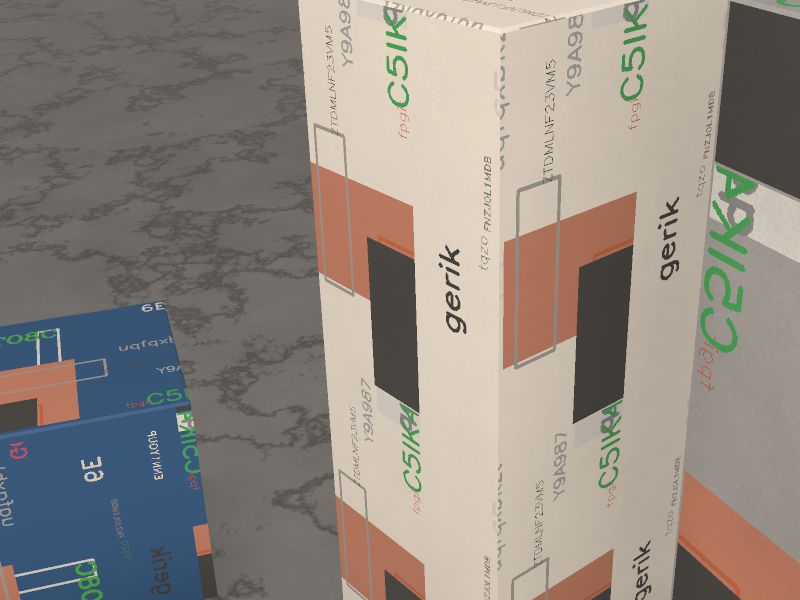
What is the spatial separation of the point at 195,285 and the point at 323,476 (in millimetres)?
190

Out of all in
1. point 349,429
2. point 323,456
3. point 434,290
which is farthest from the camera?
point 323,456

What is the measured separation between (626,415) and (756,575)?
0.054 metres

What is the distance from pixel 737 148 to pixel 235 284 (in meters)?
0.400

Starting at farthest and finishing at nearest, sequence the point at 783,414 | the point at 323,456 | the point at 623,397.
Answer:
1. the point at 323,456
2. the point at 623,397
3. the point at 783,414

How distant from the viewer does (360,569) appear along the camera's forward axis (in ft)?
1.083

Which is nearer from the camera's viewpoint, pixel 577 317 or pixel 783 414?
pixel 783 414

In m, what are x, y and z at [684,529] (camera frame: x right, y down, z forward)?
(0.068, 0.055, 0.267)

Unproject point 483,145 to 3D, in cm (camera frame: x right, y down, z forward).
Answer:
(1.7, -3.1, 22.7)

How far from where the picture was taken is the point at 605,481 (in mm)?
289

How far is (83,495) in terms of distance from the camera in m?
0.343

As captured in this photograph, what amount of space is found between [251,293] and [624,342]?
0.333 metres

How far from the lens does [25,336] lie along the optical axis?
1.252ft

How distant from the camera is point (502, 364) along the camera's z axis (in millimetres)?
247

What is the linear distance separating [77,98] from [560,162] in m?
0.747

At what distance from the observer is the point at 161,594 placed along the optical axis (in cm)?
36.8

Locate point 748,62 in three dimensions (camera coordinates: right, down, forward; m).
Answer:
(0.066, -0.045, 0.212)

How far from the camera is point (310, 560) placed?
0.390 metres

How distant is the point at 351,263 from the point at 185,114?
0.613 metres

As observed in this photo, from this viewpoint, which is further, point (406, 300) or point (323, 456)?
point (323, 456)

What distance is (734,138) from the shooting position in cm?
22.0

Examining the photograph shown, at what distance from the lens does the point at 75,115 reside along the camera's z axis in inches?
34.15

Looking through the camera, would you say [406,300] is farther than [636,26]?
Yes
